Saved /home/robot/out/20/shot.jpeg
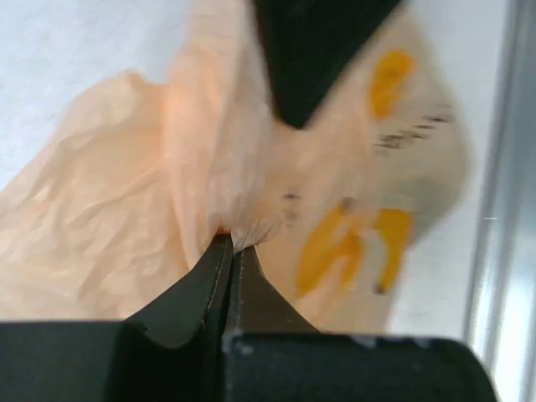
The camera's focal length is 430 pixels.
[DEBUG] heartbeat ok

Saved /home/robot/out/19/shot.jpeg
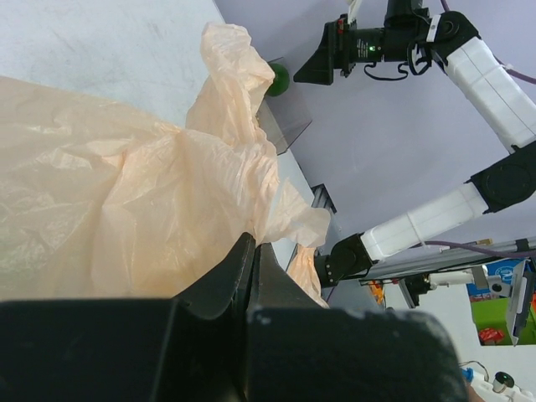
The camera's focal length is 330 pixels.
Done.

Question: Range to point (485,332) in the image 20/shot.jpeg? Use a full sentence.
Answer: The z-distance from the camera to point (485,332) in the image 20/shot.jpeg is 32.6 cm.

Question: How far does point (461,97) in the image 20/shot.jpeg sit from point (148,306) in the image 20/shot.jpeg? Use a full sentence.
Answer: The distance from point (148,306) in the image 20/shot.jpeg to point (461,97) in the image 20/shot.jpeg is 32.6 cm.

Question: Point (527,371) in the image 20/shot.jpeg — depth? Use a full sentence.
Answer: The camera sees point (527,371) in the image 20/shot.jpeg at a depth of 32.2 cm.

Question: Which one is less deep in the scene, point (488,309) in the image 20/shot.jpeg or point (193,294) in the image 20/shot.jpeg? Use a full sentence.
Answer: In the comparison between point (488,309) in the image 20/shot.jpeg and point (193,294) in the image 20/shot.jpeg, the closer to the camera is point (193,294) in the image 20/shot.jpeg.

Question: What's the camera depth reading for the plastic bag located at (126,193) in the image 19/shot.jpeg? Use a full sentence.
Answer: The plastic bag located at (126,193) in the image 19/shot.jpeg has a depth from the camera of 22.6 cm.

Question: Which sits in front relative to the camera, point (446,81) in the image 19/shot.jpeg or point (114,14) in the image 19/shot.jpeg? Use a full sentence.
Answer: Comparing how far point (446,81) in the image 19/shot.jpeg and point (114,14) in the image 19/shot.jpeg are from the camera, the nearer is point (114,14) in the image 19/shot.jpeg.

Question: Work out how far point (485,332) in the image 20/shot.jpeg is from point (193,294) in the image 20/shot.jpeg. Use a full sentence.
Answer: Point (485,332) in the image 20/shot.jpeg and point (193,294) in the image 20/shot.jpeg sit about 30.4 cm from each other.

